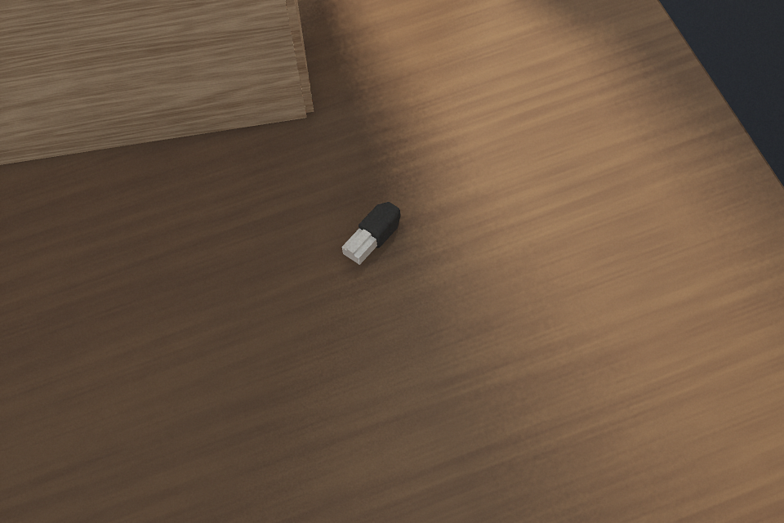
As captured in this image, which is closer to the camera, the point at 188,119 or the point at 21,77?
the point at 21,77

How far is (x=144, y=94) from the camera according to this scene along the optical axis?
702 millimetres

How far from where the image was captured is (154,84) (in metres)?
0.696

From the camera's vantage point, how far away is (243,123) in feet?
2.413

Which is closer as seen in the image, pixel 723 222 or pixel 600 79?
pixel 723 222

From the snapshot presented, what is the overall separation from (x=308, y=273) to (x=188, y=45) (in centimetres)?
13.4

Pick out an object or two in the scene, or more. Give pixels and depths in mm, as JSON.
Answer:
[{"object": "plug", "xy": [372, 231], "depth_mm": 682}]

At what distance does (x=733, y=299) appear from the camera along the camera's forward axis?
66.5 cm

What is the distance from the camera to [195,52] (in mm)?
680

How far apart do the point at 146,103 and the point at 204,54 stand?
0.162ft

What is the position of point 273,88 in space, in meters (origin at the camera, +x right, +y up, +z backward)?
(-0.065, 0.095, -0.714)

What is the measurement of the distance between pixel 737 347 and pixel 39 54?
383 mm

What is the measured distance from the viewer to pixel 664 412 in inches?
24.97

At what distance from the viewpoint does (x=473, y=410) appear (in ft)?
2.102

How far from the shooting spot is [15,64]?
66.8 centimetres

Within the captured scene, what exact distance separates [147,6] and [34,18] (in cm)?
5.5

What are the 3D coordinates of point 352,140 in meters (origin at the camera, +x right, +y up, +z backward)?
(-0.022, 0.068, -0.732)

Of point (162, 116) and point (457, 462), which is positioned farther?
point (162, 116)
